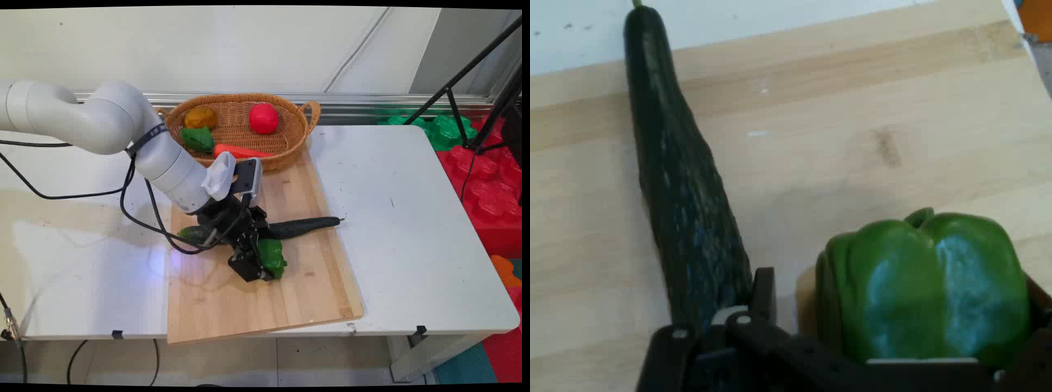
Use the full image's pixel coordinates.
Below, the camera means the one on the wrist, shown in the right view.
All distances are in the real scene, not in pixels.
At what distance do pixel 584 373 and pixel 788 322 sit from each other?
0.287 ft

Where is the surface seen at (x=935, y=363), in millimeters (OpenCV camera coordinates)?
(31, 36, 106)

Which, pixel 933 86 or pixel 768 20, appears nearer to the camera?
pixel 933 86

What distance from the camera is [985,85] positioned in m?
0.270

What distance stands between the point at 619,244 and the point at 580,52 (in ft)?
0.414

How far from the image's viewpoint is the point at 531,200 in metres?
0.233

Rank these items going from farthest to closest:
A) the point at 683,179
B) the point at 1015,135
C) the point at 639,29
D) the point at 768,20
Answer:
the point at 768,20, the point at 1015,135, the point at 639,29, the point at 683,179

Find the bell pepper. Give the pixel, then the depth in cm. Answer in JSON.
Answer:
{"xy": [930, 287], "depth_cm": 15.8}

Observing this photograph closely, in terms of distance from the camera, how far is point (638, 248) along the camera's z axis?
226 millimetres

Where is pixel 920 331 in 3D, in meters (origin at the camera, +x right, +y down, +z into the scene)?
(0.040, 0.042, 0.153)

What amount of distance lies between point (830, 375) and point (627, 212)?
0.521 feet

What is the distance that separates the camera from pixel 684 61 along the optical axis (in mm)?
266

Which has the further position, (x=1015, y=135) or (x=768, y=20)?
(x=768, y=20)

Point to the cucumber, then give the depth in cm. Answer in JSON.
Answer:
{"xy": [685, 211], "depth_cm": 19.7}

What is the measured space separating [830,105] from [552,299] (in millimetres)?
162

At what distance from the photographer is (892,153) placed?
25.2 cm

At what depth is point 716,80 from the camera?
26.3cm

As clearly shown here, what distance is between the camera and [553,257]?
0.224m

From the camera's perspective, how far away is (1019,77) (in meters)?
0.273
